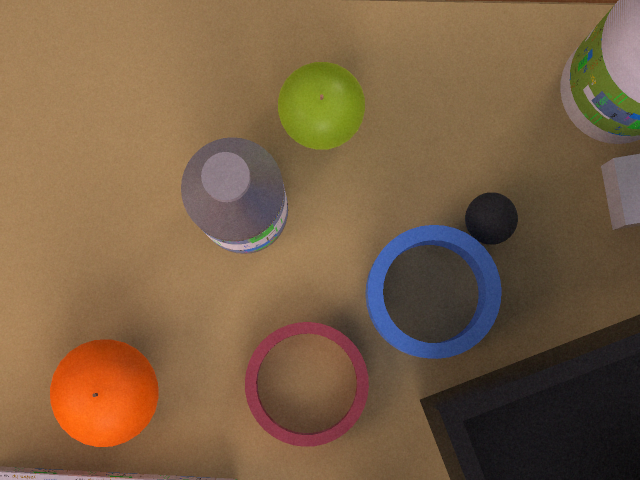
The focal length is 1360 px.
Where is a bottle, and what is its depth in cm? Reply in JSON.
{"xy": [235, 195], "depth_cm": 84.0}
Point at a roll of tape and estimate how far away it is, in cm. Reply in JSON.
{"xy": [281, 430], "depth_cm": 101.8}
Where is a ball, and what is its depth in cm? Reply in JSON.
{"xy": [491, 218], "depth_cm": 101.4}
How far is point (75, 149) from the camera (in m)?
1.06
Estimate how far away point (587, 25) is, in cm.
106.6
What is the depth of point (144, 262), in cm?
105.1
